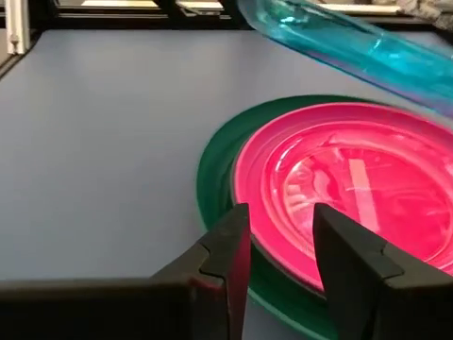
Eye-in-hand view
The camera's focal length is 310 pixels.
Prompt: How far are the pincers' tips from the hot pink plate located at (354, 156)? In centimetres, please. Round it.
Response: 17 cm

Prompt: How far does the large dark green plate located at (297, 307) sit to either side of the jaws? In centimetres, please. Round it.
Response: right by 1 cm

Prompt: What is the distance between the camera and the large dark green plate located at (297, 307)? In centimetres, please. Round it.
Response: 16 cm

